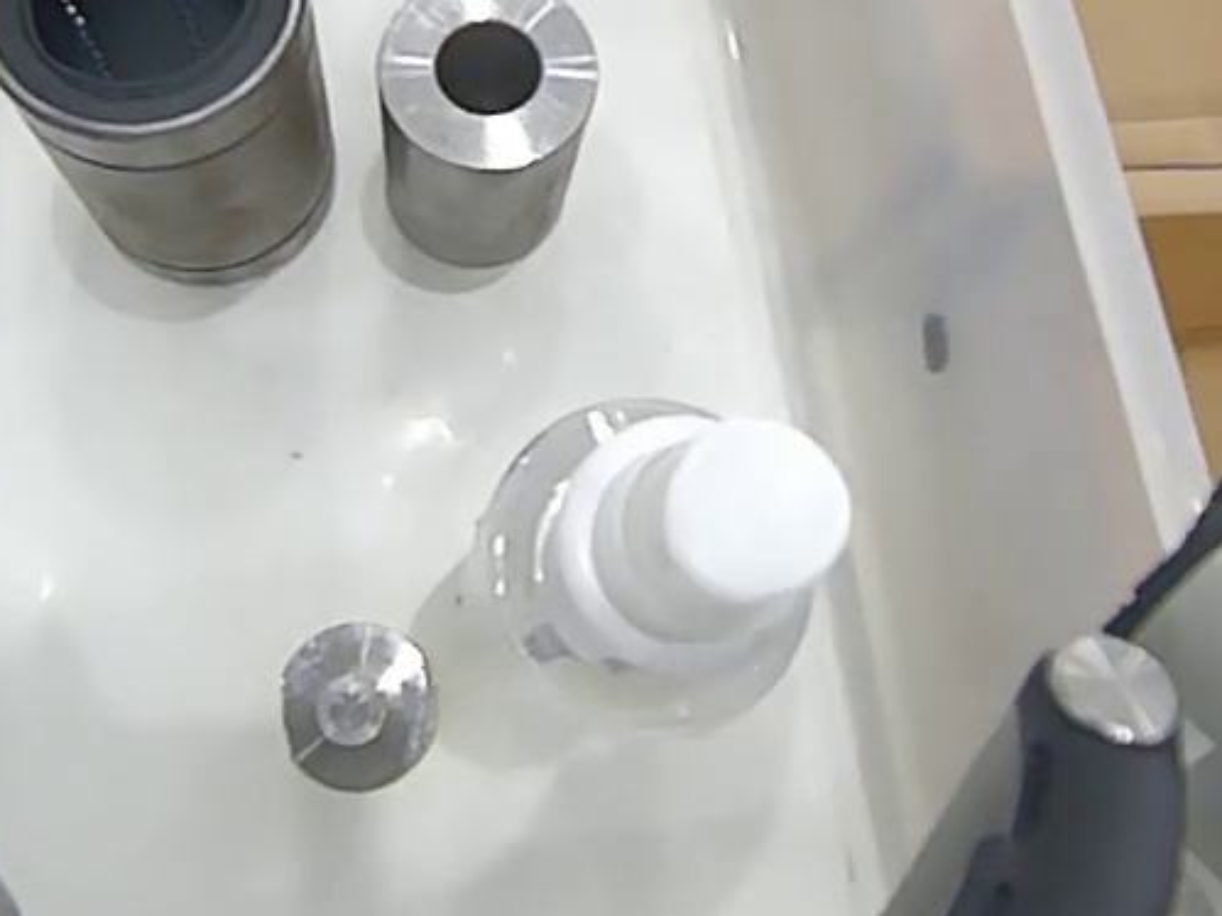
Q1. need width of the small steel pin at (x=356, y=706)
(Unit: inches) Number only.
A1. 1

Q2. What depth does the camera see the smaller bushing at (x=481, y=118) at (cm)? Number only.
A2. 20

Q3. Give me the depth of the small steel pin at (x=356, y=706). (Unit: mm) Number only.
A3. 176

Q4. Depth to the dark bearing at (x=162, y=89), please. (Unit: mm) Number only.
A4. 178

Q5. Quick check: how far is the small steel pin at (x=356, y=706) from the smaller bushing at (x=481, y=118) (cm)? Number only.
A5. 10

